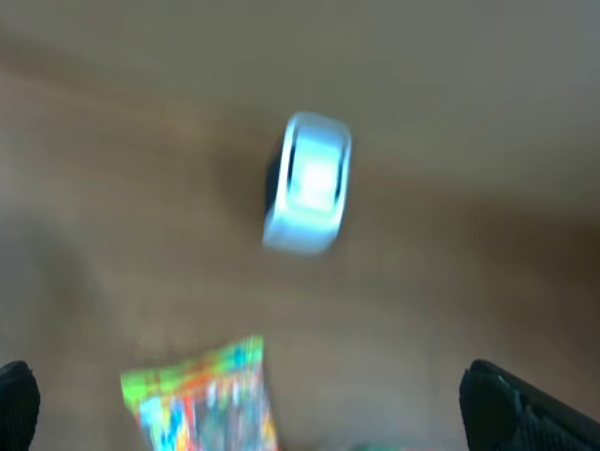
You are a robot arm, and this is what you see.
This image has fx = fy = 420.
### How far in front of the end effector tip, along its axis, is the colourful packet seen at (196, 402) (inches)? Digits only.
8.4

### What left-right and up-down translation of the end effector aligns it with the colourful packet seen at (196, 402), leaving depth alone (inches)? Digits only. Count left and up as positive.
[2.1, -9.5]

